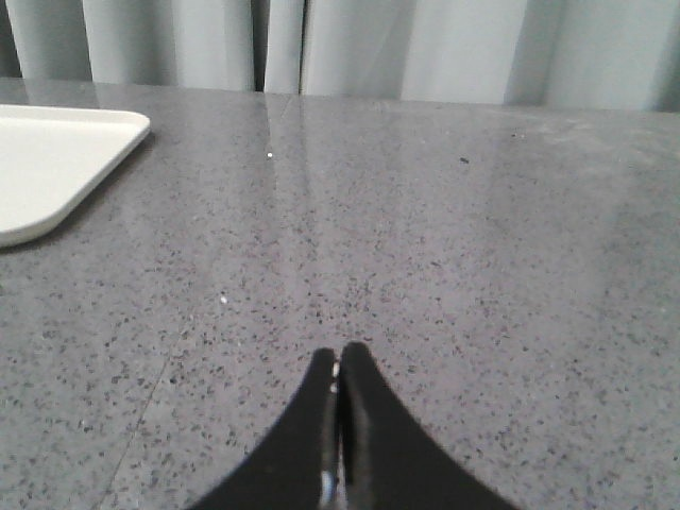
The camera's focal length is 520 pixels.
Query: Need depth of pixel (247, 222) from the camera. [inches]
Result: 12.7
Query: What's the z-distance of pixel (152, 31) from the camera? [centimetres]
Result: 59.8
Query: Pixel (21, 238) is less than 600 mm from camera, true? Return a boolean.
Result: True
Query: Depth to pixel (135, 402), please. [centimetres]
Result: 19.6
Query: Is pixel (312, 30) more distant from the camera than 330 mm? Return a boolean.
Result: True
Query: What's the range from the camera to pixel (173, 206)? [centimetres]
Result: 33.6
